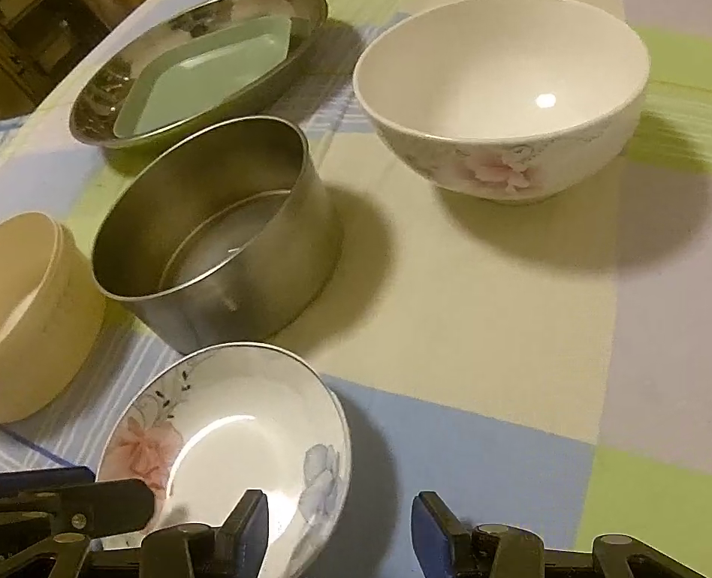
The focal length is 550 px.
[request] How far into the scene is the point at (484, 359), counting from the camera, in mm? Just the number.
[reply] 204
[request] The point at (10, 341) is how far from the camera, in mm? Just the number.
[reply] 225
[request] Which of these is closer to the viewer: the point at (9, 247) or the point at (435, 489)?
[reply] point at (435, 489)
